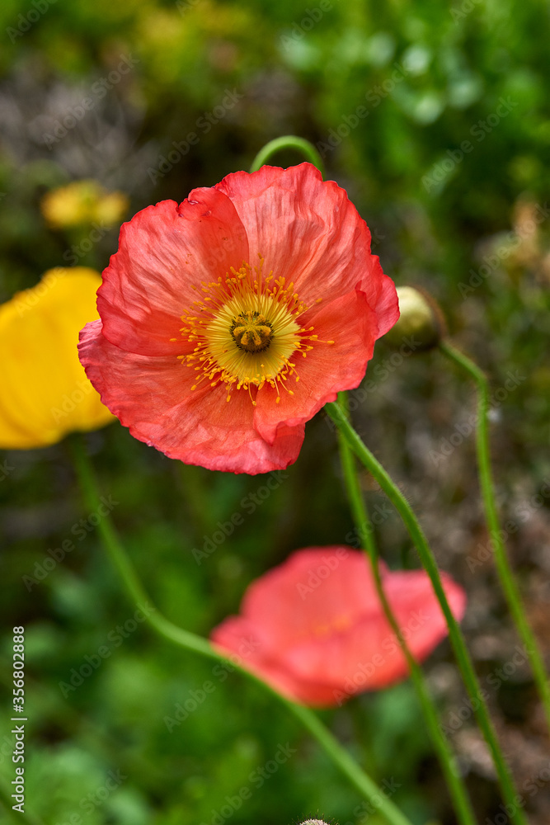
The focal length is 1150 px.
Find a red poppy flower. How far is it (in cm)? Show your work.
Pixel: (238, 317)
Edge pixels: (127, 426), (352, 205)
Apparent size = √((352 − 127)² + (426 − 205)²) = 315 px
Physical size ≈ 7.5 cm
Distance = focal length × physical size ÷ apparent size = 1150 × 7.5 ÷ 315 = 27.4 cm
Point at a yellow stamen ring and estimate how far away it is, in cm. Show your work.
Pixel: (246, 332)
Edge pixels: (195, 388), (284, 279)
Apparent size = √((284 − 195)² + (388 − 279)²) = 141 px
Physical size ≈ 3.5 cm
Distance = focal length × physical size ÷ apparent size = 1150 × 3.5 ÷ 141 = 28.5 cm
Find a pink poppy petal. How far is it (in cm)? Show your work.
Pixel: (181, 410)
Edge pixels: (79, 351), (285, 466)
Apparent size = √((285 − 79)² + (466 − 351)²) = 236 px
Physical size ≈ 5.6 cm
Distance = focal length × physical size ÷ apparent size = 1150 × 5.6 ÷ 236 = 27.3 cm
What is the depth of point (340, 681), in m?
0.412
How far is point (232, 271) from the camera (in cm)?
28.0
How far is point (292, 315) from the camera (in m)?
0.283
